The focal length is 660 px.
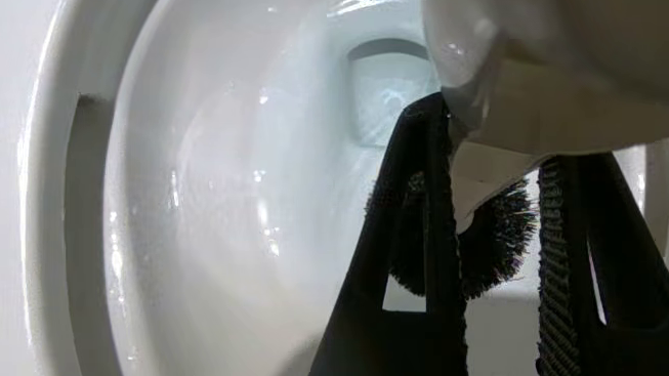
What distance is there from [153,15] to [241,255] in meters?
0.150

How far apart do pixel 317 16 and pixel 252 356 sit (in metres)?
0.211

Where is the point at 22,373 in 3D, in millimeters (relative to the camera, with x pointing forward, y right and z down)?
(289, -125, 74)

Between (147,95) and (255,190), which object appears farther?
(255,190)

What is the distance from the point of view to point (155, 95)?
14.61 inches

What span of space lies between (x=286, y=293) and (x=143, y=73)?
15.8cm

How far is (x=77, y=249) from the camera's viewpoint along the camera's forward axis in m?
0.327

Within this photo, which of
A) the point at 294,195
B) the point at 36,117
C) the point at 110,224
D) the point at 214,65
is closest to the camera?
the point at 36,117

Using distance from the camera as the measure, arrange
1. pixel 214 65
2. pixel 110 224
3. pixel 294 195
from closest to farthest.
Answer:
pixel 110 224, pixel 214 65, pixel 294 195

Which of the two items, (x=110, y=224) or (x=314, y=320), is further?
(x=314, y=320)

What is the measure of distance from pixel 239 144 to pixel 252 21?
3.02 inches

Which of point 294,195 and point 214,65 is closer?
point 214,65

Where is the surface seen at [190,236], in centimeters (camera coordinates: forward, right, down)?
(39.7, -8.2, 2.7)

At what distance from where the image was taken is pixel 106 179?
1.141 feet

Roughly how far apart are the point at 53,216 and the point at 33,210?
0.042 ft

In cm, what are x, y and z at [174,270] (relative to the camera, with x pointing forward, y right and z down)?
(38.3, -8.7, 4.5)

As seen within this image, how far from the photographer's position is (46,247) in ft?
0.992

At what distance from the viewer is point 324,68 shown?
0.450 meters

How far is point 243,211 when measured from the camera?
1.387 ft

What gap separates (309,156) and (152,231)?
118 millimetres

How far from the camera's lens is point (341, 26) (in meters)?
0.433

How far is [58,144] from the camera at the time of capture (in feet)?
1.028

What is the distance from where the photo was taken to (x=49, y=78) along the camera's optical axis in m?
0.302
